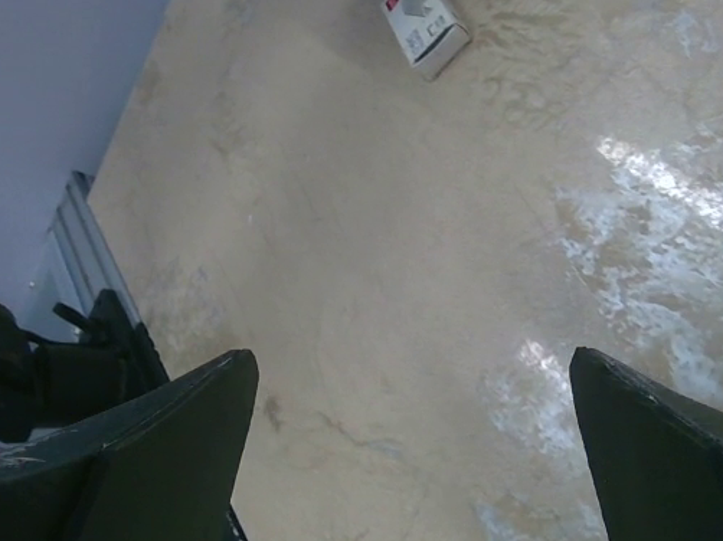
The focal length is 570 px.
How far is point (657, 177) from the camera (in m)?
0.213
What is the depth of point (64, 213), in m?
0.620
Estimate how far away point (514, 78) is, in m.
0.263
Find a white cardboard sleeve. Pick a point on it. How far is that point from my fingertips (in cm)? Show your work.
Where the fingertips would meet: pixel (410, 361), depth ≈ 14.9 cm
White cardboard sleeve: pixel (431, 33), depth ≈ 27.9 cm
Forward = object depth - fingertip depth = 27.9 - 14.9 = 13.0 cm
Right of the fingertips ≈ 0.9 cm
Down from the fingertips ≈ -14.7 cm
Total distance = √(forward² + right² + down²) = √(13.0² + 0.9² + (-14.7)²) = 19.6 cm
